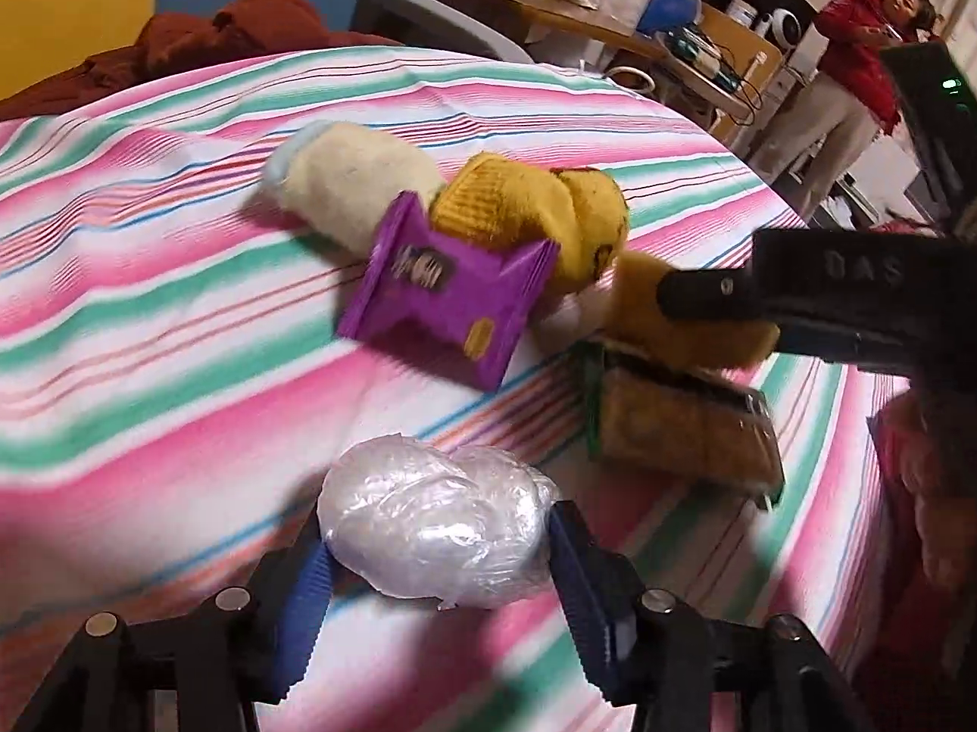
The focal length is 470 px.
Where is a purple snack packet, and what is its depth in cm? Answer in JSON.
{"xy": [473, 298], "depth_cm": 14.6}
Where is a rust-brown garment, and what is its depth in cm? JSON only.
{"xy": [275, 18], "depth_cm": 26.4}
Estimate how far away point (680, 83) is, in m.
1.205
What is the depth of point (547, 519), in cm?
10.9
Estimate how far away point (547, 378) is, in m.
0.174
